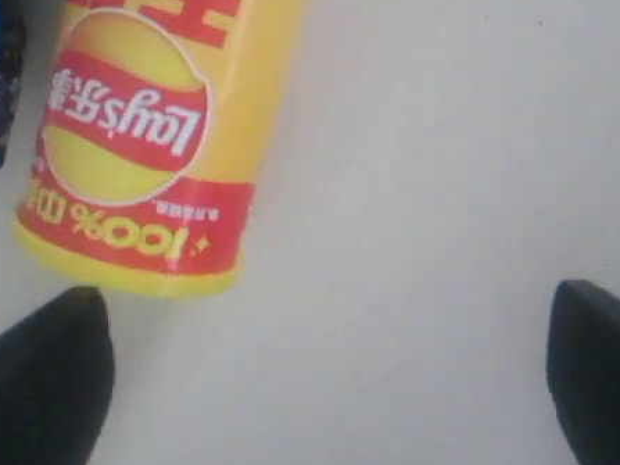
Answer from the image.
Need depth of the surface at (490, 268) from the camera. -> Approx. 254 millimeters
Is the surface at (207, 342) in front of the yellow chip canister at (162, 85), as seen from the camera? -> No
Check which of the surface at (590, 356) and the surface at (454, 196) is farther from the camera. -> The surface at (454, 196)
